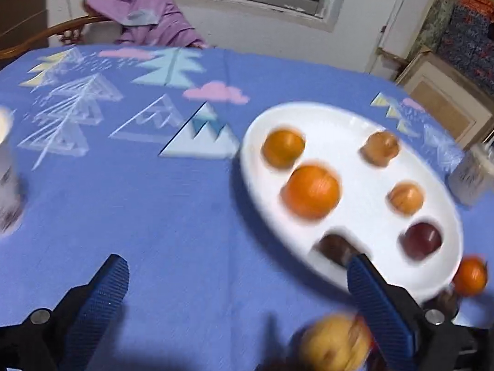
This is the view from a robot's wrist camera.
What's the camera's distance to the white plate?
The camera is 33.5 cm from the white plate.
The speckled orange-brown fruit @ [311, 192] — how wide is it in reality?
Best guess: 4.5 cm.
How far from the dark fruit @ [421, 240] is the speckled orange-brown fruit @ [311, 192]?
approx 11.6 cm
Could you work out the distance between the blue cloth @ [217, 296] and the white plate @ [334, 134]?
About 24.6 cm apart.
